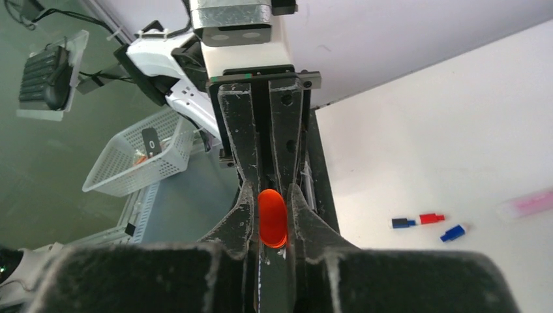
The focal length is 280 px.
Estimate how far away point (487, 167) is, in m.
0.457
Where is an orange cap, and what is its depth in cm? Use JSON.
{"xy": [277, 210], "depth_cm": 10.4}
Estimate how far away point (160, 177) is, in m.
0.825
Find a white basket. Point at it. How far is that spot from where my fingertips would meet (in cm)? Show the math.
Where the fingertips would meet: at (275, 188), depth ≈ 14.9 cm
White basket: at (116, 178), depth ≈ 79.6 cm
Forward = object depth - fingertip depth = 79.6 - 14.9 = 64.7 cm
Right of the fingertips ≈ -46.1 cm
Down from the fingertips ≈ 4.6 cm
Total distance = √(forward² + right² + down²) = √(64.7² + (-46.1)² + 4.6²) = 79.6 cm
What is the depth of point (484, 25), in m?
0.664
